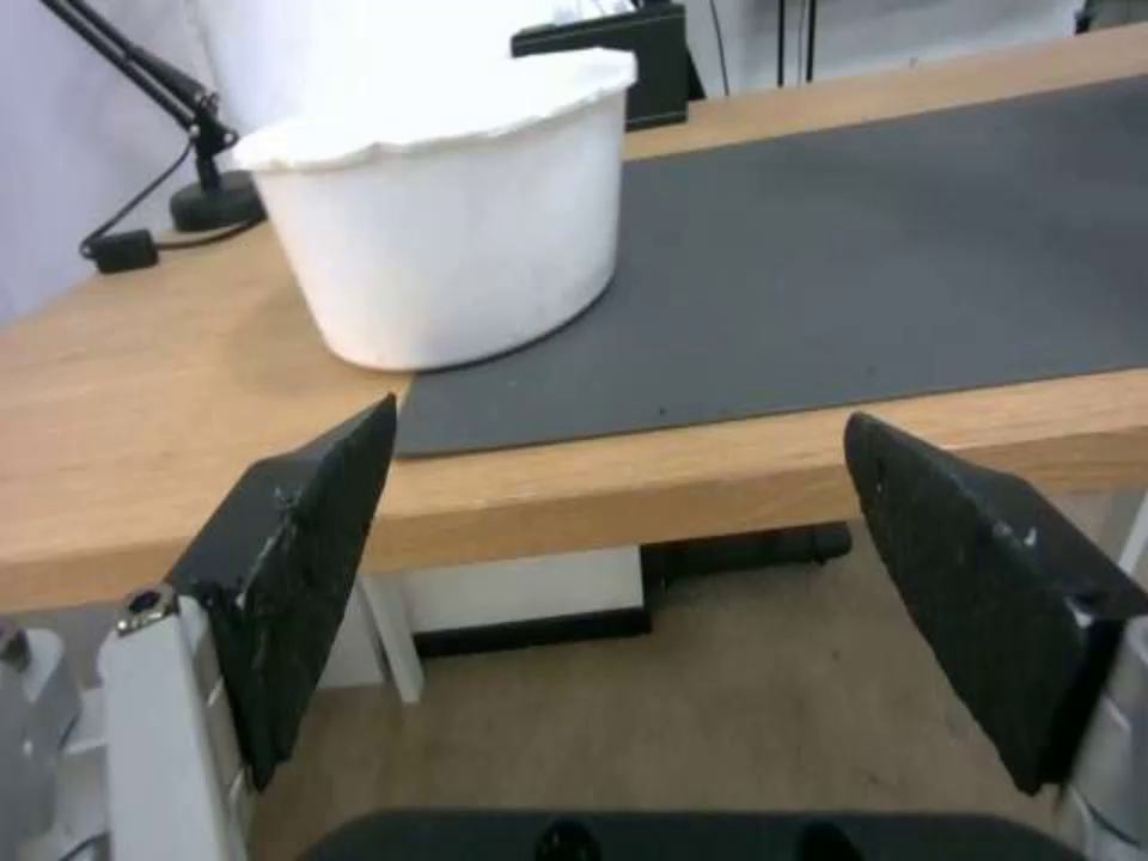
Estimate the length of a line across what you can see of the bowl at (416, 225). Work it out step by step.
Real size: about 18.4 cm
Edges: (286, 254), (620, 181)
Size in the image = sqrt((620 - 286)^2 + (254 - 181)^2) = 342 px
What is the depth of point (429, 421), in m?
0.284
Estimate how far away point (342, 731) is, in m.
1.124
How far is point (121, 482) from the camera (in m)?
0.291
